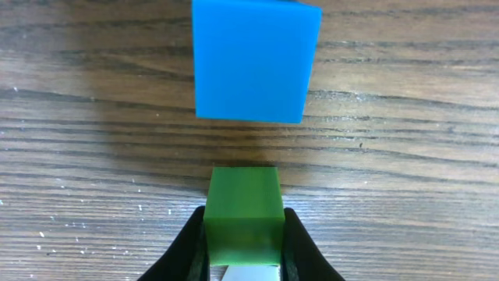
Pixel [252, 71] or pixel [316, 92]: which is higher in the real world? It's pixel [252, 71].
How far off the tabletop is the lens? The camera is at 84 mm.
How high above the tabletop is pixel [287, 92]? It's 26 mm up.
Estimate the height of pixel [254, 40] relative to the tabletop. Its height is 25 mm.
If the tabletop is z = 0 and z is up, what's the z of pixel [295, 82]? It's 26 mm up.
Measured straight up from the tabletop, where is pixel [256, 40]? It's 25 mm up.
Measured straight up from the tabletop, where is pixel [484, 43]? It's 0 mm up.
